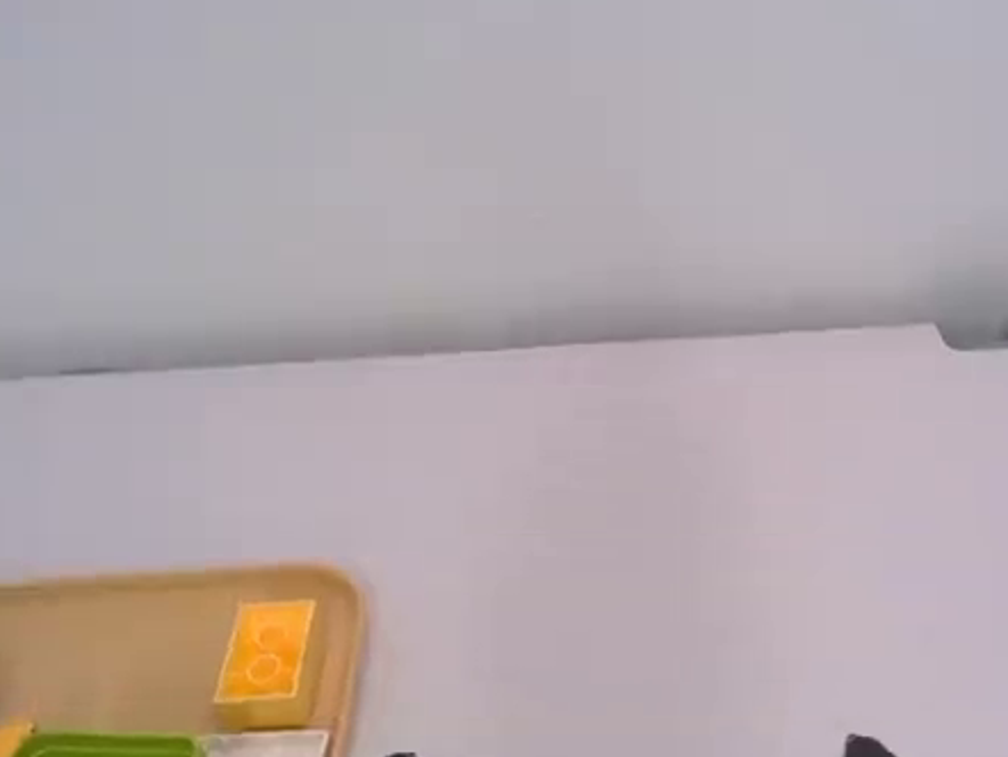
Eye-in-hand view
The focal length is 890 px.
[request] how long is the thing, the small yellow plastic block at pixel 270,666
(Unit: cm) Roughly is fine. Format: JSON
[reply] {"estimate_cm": 5}
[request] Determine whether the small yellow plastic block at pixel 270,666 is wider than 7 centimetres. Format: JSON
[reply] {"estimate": false}
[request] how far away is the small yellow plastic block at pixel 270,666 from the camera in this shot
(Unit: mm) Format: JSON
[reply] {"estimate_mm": 353}
